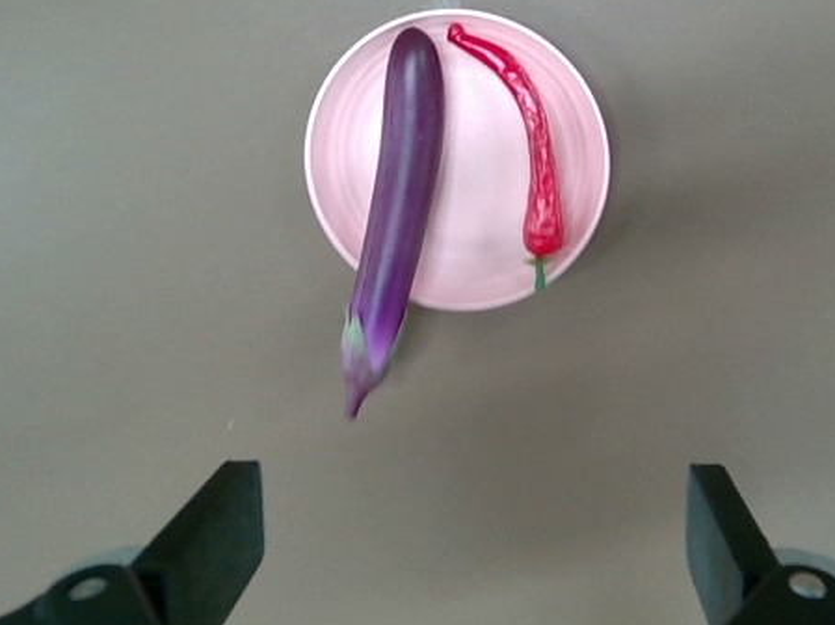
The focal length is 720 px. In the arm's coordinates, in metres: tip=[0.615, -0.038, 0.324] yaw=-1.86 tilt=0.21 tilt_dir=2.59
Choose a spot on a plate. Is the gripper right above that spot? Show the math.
Plate: pixel (482, 181)
Where the gripper would land: (532, 163)
Gap right in the image: about -0.034 m
Gap up in the image: about -0.014 m
Image right, in the arm's axes = (cos(yaw), sin(yaw)) = (cos(-1.86), sin(-1.86)) = (-0.285, -0.958)
Image up, in the arm's axes = (-sin(yaw), cos(yaw)) = (0.958, -0.285)
Move = gap right * image right + gap up * image up = -0.034 * (-0.285, -0.958) + (-0.014) * (0.958, -0.285) = (-0.004, 0.037) m
New position = tip + move = (0.615, -0.038) + (-0.004, 0.037) = (0.611, -0.001) m
Distance to move = sqrt((-0.004)^2 + 0.037^2) = 0.037 m
Lined up (within 0.02 m)? 0.037 >= 0.02, so no
